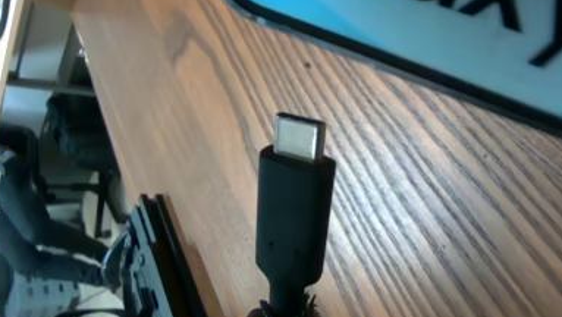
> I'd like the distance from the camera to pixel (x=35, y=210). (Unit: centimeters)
Approximately 217.1 cm
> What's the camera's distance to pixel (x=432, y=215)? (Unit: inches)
Approximately 7.8 in
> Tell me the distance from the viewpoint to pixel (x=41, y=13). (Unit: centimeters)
Approximately 191.4 cm
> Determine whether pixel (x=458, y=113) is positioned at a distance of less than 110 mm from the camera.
No
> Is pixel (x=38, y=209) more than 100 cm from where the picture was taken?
Yes
